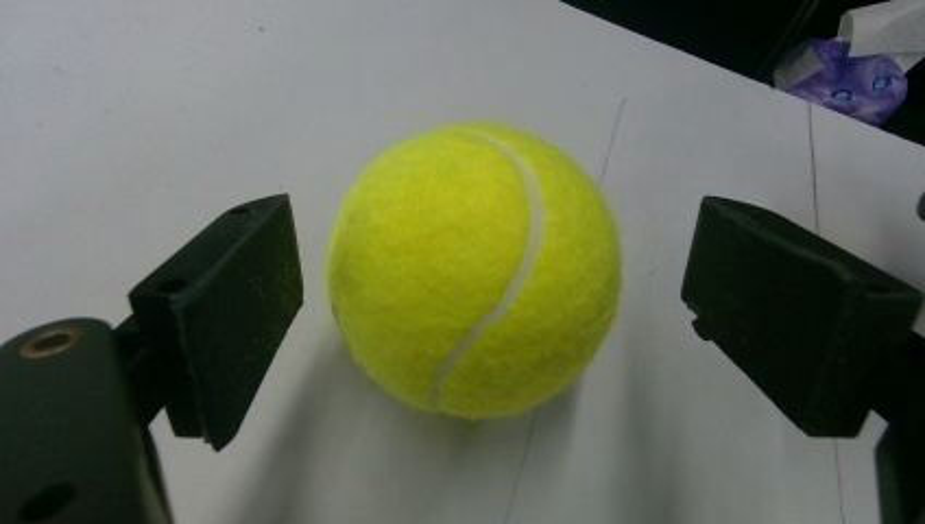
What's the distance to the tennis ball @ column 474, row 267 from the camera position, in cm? 8.1 cm.
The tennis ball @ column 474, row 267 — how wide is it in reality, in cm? 6.0 cm.
